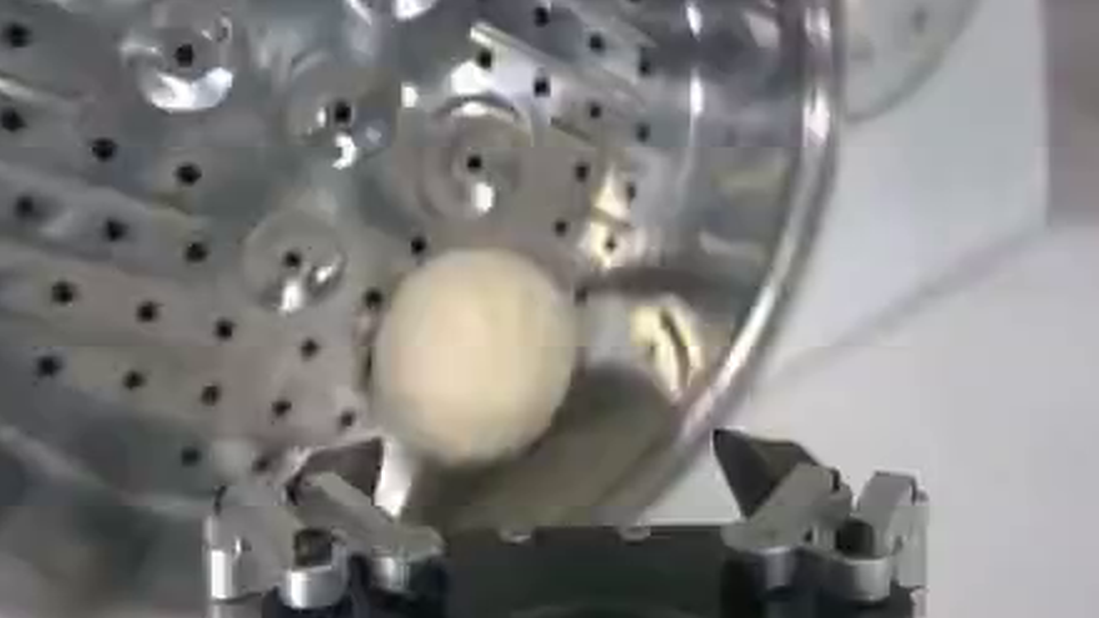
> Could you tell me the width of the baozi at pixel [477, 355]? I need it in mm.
69mm.
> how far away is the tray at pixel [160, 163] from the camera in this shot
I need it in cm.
24.8cm.
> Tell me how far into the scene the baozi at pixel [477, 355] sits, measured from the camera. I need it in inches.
10.8in.
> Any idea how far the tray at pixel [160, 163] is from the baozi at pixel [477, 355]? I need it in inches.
4.5in.
